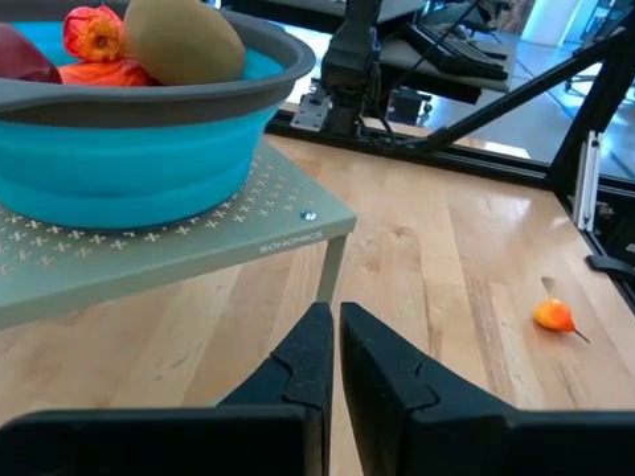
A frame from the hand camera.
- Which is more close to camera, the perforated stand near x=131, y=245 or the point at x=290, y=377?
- the point at x=290, y=377
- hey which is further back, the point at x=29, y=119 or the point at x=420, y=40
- the point at x=420, y=40
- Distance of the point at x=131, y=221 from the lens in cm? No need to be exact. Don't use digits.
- nineteen centimetres
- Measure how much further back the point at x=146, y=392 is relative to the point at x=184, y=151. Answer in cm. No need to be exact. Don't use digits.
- thirteen centimetres
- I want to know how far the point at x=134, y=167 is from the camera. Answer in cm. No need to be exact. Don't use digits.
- sixteen centimetres
